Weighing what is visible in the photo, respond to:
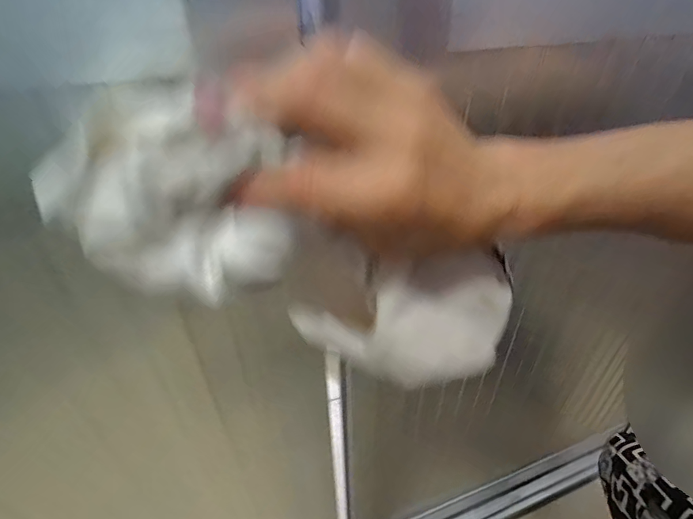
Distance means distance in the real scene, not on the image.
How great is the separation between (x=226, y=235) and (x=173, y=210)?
0.075 ft

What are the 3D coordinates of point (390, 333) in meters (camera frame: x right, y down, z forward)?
(0.024, 0.040, 0.227)

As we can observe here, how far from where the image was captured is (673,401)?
0.79m

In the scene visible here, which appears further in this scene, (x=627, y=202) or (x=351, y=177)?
(x=627, y=202)

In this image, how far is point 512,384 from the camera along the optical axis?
0.91 meters

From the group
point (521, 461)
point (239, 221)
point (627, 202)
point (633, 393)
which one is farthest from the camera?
point (521, 461)

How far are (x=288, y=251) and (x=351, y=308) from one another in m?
0.07

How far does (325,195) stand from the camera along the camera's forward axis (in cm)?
17.0

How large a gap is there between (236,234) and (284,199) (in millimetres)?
29

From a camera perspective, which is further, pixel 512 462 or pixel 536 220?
pixel 512 462

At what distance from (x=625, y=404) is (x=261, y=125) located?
3.211 ft

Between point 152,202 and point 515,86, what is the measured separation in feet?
1.02

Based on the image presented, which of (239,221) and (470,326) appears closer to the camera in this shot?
(239,221)

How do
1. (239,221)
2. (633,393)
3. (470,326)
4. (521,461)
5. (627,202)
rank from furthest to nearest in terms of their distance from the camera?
(521,461), (633,393), (470,326), (627,202), (239,221)

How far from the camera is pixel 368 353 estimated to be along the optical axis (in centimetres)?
22.9

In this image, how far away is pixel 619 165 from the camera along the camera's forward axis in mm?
211

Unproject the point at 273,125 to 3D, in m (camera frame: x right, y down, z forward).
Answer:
(-0.028, -0.052, 0.166)

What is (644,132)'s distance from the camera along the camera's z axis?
0.22 metres

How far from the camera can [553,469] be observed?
0.82 m

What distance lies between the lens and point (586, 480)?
0.79 metres

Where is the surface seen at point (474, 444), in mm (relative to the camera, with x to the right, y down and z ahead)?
(293, 421, 938)

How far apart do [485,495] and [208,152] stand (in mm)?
890

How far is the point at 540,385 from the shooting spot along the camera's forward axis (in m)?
0.89
